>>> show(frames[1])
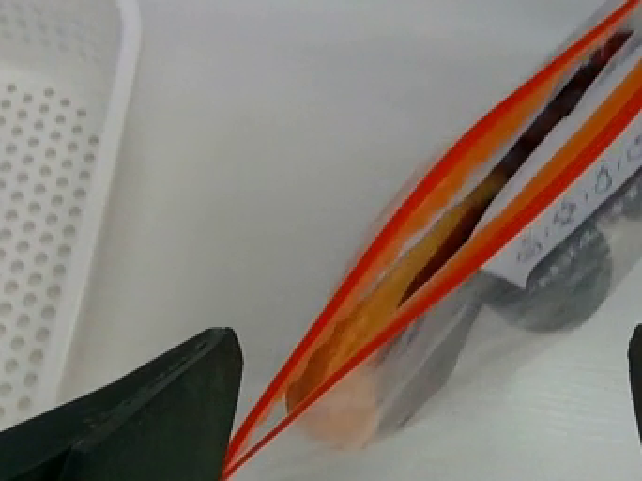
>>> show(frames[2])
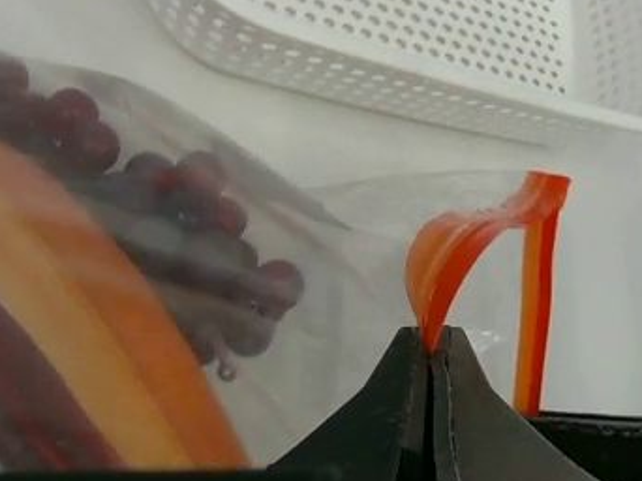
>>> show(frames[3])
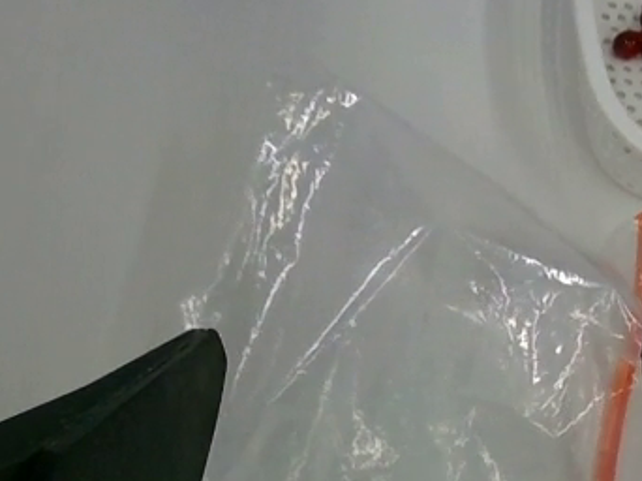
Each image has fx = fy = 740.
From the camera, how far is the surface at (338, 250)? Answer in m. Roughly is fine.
0.44 m.
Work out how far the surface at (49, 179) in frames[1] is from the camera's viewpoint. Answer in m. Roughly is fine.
0.43 m.
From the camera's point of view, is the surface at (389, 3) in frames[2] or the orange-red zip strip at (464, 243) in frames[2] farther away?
The surface at (389, 3) in frames[2].
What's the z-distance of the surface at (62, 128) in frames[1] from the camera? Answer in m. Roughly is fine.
0.45 m.
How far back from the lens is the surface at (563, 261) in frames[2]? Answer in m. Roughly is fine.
0.45 m.
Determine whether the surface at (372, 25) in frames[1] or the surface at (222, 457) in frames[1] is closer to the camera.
The surface at (222, 457) in frames[1].
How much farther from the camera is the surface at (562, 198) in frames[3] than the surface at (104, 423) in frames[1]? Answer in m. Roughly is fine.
0.35 m.
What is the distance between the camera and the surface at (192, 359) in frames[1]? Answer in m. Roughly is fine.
0.13 m.
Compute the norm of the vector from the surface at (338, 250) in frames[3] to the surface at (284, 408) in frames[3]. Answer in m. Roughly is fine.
0.10 m.
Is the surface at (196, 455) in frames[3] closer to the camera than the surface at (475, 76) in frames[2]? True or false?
True.
